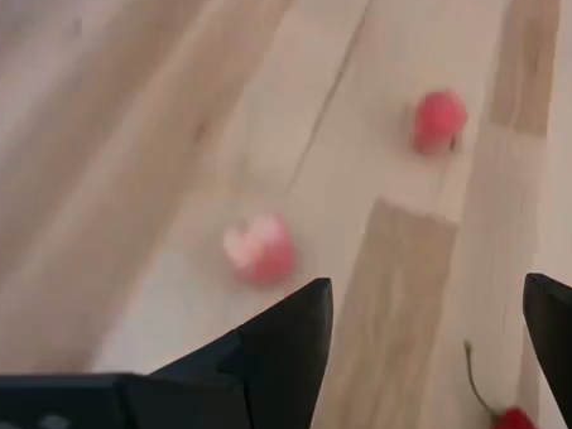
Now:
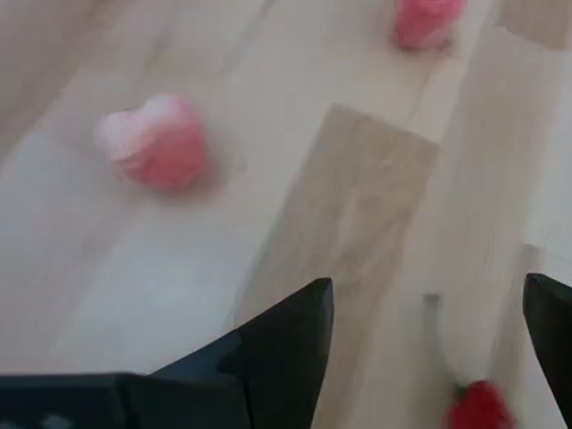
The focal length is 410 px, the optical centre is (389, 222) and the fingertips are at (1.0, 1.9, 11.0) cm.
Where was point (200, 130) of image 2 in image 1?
[289, 240]
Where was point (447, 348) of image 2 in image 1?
[482, 387]
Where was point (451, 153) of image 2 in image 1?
[467, 229]
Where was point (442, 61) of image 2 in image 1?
[453, 158]
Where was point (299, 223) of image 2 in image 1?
[362, 298]
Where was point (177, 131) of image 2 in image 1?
[275, 242]
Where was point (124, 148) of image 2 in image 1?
[242, 258]
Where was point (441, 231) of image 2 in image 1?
[468, 292]
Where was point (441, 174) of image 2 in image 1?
[461, 247]
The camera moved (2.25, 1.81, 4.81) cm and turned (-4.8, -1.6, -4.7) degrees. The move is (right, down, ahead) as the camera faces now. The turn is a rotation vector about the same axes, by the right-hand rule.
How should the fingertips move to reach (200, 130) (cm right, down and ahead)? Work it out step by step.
Same point in image 1: (289, 240)
Lens distortion: small
Corrected for the turn = (289, 240) rotated by (4.8, 1.6, 4.7) degrees = (301, 198)
Disparity in x = 301 - 200 = 101 px
Pixels from centre = 301 - 389 = -88 px
Depth = (focal length * move right - pixels from centre * move ahead) / disparity = (410 * 2.25 - (-88) * 4.81) / 101 = (922.5 - (-423.28)) / 101 = 1345.78 / 101 = 13.3 cm
Right of the camera = (x - centre x) * depth / focal length = (200 - 389) * 13.3 / 410 = -6.1 cm
Down from the camera = (y - centre y) * depth / focal length = (130 - 222) * 13.3 / 410 = -3.0 cm
Offset = (right, down, depth) - fingertips = (-6.1, -3.0, 13.3) - (1.0, 1.9, 11.0) = (-7.1, -4.9, 2.3) cm
Would the fingertips close on that exact spot? no
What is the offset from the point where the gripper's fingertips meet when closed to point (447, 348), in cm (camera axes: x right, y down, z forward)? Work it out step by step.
Same point in image 1: (482, 387)
Lens distortion: small
Corrected for the turn = (482, 387) rotated by (4.8, 1.6, 4.7) degrees = (479, 356)
Disparity in x = 479 - 447 = 32 px
Pixels from centre = 479 - 389 = 90 px
Depth = (focal length * move right - pixels from centre * move ahead) / disparity = (410 * 2.25 - 90 * 4.81) / 32 = (922.5 - 432.9) / 32 = 489.6 / 32 = 15.3 cm
Right of the camera = (x - centre x) * depth / focal length = (447 - 389) * 15.3 / 410 = 2.2 cm
Down from the camera = (y - centre y) * depth / focal length = (348 - 222) * 15.3 / 410 = 4.7 cm
Offset = (right, down, depth) - fingertips = (2.2, 4.7, 15.3) - (1.0, 1.9, 11.0) = (1.2, 2.8, 4.3) cm
Would the fingertips close on that exact spot? no
